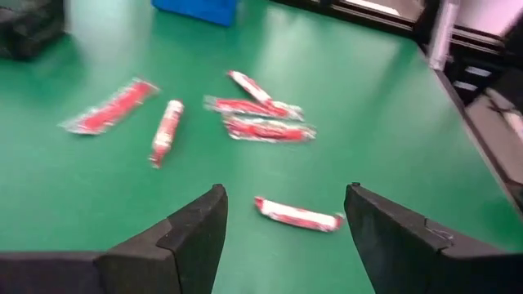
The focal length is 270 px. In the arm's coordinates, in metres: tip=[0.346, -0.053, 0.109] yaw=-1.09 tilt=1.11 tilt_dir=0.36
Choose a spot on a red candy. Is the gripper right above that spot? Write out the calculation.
Red candy: at (298, 216)
Where the gripper would land: (241, 279)
Gap right in the picture ~ 0.044 m
Gap up in the picture ~ 0.049 m
Picture right, in the arm's axes = (cos(yaw), sin(yaw)) = (cos(-1.09), sin(-1.09)) = (0.462, -0.887)
Picture up, in the arm's axes = (-sin(yaw), cos(yaw)) = (0.887, 0.462)
Move = gap right * picture right + gap up * picture up = 0.044 * (0.462, -0.887) + 0.049 * (0.887, 0.462) = (0.064, -0.016) m
New position = tip + move = (0.346, -0.053) + (0.064, -0.016) = (0.410, -0.069) m
Distance to move = sqrt(0.064**2 + (-0.016)**2) = 0.066 m
Lined up (within 0.02 m)? 0.066 >= 0.02, so no
